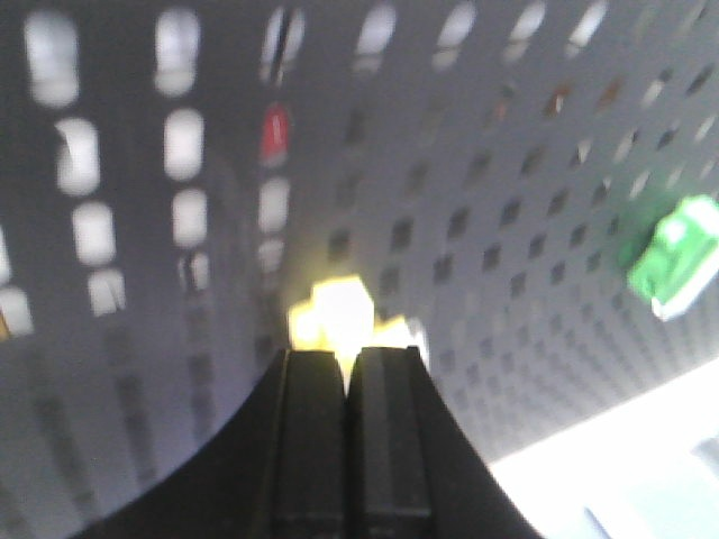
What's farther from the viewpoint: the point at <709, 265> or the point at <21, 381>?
the point at <709, 265>
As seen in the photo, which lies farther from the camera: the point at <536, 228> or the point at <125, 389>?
the point at <536, 228>
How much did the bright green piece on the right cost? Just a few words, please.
Can't tell from the photo.
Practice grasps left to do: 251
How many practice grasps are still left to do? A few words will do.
251 practice grasps
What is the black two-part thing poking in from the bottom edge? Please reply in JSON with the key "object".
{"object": "gripper fingers"}
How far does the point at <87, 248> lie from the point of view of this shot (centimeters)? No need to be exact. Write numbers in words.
ten centimetres
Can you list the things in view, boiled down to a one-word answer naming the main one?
Panel
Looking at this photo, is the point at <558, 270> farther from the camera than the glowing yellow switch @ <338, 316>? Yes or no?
yes
